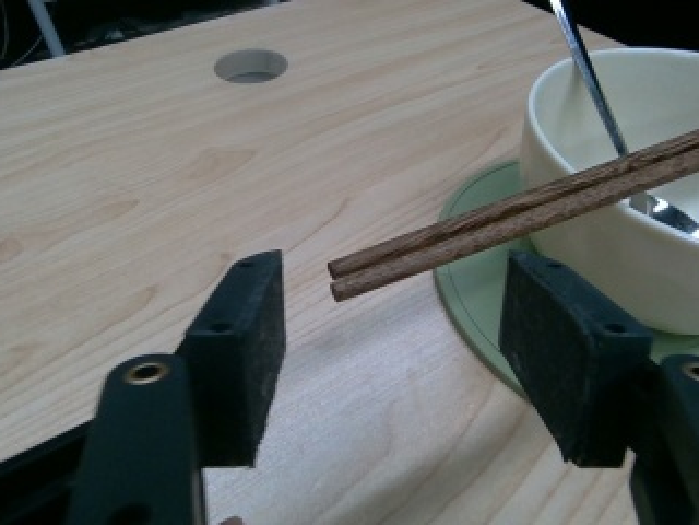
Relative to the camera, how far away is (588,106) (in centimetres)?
20.2

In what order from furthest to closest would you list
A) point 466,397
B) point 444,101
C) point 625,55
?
1. point 444,101
2. point 625,55
3. point 466,397

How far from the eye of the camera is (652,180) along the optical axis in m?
0.129

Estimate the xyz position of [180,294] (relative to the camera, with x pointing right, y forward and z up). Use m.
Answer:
(-0.070, 0.196, -0.013)

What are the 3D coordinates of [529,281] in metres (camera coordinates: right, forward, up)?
(0.035, 0.091, -0.004)

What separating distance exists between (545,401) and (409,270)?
39 millimetres

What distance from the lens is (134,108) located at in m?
0.288

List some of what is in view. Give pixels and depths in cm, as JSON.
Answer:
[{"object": "desk", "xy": [81, 197], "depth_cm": 23.3}, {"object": "chopsticks", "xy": [584, 189], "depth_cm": 12.3}]

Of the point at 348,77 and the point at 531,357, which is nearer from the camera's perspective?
the point at 531,357

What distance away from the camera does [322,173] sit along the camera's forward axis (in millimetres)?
249

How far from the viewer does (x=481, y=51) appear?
0.345 m

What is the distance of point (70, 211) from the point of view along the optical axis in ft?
0.745

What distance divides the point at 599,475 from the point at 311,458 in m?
0.093

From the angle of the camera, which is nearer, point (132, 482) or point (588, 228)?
point (132, 482)

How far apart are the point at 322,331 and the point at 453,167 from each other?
124mm

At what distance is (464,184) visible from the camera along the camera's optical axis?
0.239m

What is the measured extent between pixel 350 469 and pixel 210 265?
10.4cm

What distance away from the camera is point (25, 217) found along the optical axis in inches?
8.80
